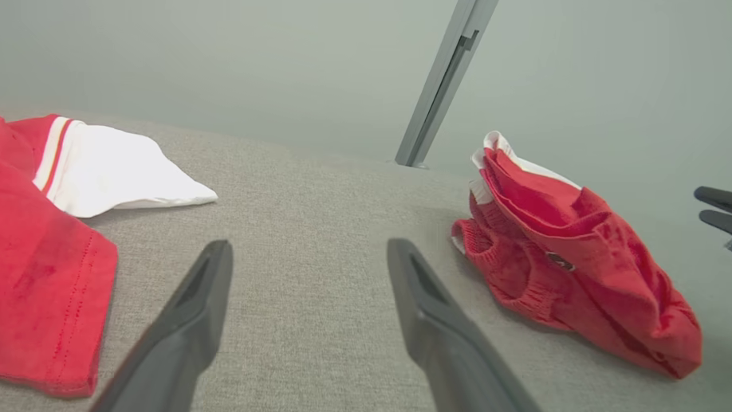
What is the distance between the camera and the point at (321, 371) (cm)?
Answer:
20.7 centimetres
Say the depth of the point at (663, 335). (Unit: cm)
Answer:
26.0 centimetres
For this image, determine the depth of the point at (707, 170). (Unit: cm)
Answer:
97.6 centimetres
